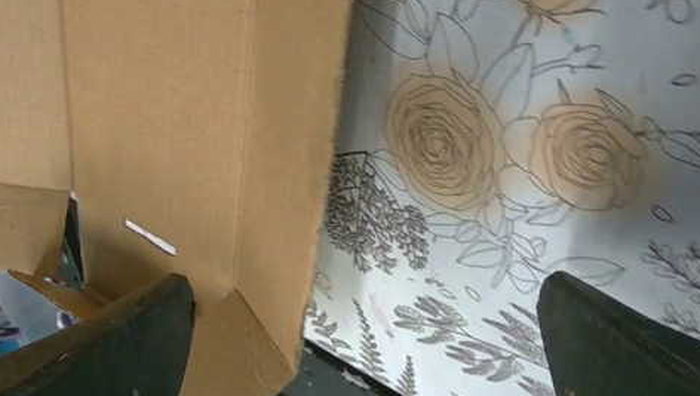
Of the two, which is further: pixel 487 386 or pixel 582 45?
pixel 487 386

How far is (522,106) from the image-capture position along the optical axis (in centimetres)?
14.8

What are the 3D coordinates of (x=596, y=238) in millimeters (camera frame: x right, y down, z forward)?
(58, 9, 149)

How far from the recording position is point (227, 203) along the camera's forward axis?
22.0cm

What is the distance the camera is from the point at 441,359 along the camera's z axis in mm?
212

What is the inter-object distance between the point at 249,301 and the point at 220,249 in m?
0.022

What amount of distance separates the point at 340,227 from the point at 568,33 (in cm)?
11.0

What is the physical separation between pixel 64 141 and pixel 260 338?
0.124 m

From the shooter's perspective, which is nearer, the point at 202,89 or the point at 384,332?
the point at 202,89

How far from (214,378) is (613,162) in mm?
140

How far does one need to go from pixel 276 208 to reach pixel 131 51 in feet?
0.260

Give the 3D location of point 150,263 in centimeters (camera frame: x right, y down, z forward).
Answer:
(-8.1, 2.7, 26.3)

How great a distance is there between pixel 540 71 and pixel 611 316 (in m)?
0.060

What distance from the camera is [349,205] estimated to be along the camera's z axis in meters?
0.212

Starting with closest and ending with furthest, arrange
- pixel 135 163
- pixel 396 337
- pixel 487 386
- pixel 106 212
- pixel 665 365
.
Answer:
pixel 665 365, pixel 487 386, pixel 396 337, pixel 135 163, pixel 106 212

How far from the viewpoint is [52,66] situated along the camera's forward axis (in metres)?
0.249

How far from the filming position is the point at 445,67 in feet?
0.524

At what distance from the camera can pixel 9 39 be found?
241 millimetres

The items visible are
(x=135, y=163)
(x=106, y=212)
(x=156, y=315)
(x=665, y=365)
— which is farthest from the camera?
(x=106, y=212)

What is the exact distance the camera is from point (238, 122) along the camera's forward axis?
20.4 cm

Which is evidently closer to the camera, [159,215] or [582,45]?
[582,45]

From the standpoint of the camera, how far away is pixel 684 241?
13.3 centimetres

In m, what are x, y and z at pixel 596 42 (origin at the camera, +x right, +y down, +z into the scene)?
(0.050, -0.032, 0.129)
